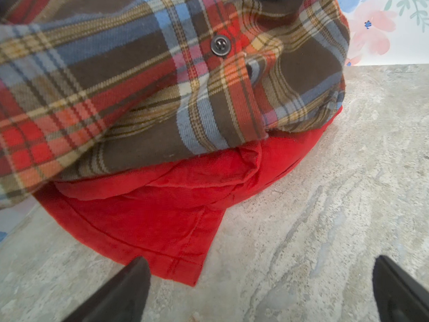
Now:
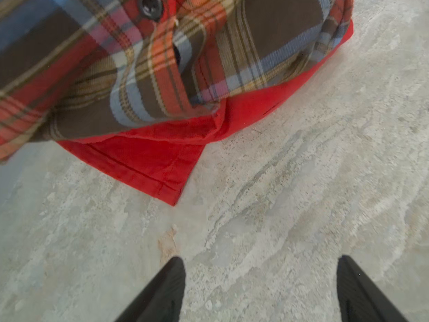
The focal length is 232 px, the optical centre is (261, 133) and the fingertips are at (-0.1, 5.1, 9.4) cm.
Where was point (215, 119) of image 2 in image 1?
[256, 159]
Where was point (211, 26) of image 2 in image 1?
[269, 61]
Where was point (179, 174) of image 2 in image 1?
[198, 245]
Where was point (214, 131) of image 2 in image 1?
[253, 173]
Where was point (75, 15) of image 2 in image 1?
[168, 40]
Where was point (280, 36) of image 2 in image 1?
[312, 80]
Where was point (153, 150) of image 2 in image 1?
[164, 223]
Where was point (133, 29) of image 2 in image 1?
[202, 64]
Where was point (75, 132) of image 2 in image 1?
[125, 158]
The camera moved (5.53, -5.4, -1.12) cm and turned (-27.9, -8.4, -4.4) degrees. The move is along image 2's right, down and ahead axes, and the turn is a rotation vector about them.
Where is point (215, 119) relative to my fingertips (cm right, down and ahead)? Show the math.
Same point in image 1: (256, 159)
Lens distortion: small
Corrected for the turn = (256, 159) rotated by (27.9, 8.4, 4.4) degrees = (294, 42)
Disparity in x = 294 − 215 = 79 px
Pixels from centre = 294 − 261 = 33 px
Depth = (focal length × move right − pixels from centre × move ahead) / disparity = (232 × 5.53 − 33 × (-1.12)) / 79 = (1282.96 − (-36.96)) / 79 = 1319.92 / 79 = 16.7 cm
Right of the camera = (x − centre x) × depth / focal length = (215 − 261) × 16.7 / 232 = -3.3 cm
Down from the camera = (y − centre y) × depth / focal length = (119 − 133) × 16.7 / 232 = -1.0 cm
From the fingertips = (right, down, depth) − fingertips = (-3.3, -1.0, 16.7) − (-0.1, 5.1, 9.4) = (-3.2, -6.1, 7.3) cm
Would closing now pinch that exact spot? no
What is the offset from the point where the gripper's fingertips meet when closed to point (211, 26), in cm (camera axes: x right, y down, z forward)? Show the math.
Same point in image 1: (269, 61)
Lens distortion: small
Corrected for the turn = (269, 61) rotated by (27.9, 8.4, 4.4) degrees = (327, -101)
Disparity in y = -101 − 26 = -127 px
Pixels from centre = -101 − 133 = -234 px
Depth = (focal length × move down − pixels from centre × move ahead) / disparity = (232 × (-5.4) − (-234) × (-1.12)) / (-127) = (-1252.8 − 262.08) / (-127) = -1514.88 / (-127) = 11.9 cm
Right of the camera ≈ -2.6 cm
Down from the camera ≈ -5.2 cm
From the fingertips = (right, down, depth) − fingertips = (-2.6, -5.2, 11.9) − (-0.1, 5.1, 9.4) = (-2.5, -10.3, 2.5) cm
Would closing now pinch that exact spot? no
